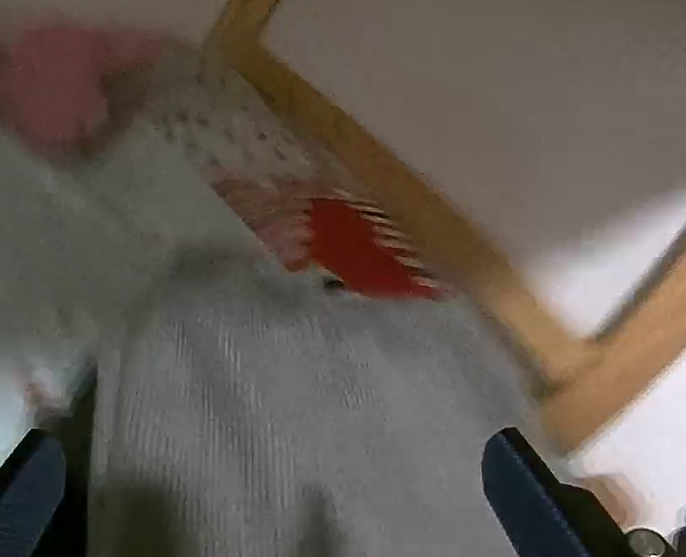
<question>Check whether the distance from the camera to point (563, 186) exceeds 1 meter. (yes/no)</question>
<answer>No.</answer>
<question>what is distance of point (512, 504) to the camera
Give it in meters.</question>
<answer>Roughly 0.105 meters.</answer>
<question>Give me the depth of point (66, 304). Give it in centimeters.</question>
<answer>Roughly 52.4 centimeters.</answer>
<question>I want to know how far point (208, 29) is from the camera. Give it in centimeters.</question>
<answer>Roughly 116.8 centimeters.</answer>
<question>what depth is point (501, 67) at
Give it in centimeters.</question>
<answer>Roughly 88.9 centimeters.</answer>
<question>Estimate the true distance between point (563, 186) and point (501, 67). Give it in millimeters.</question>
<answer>Roughly 254 millimeters.</answer>
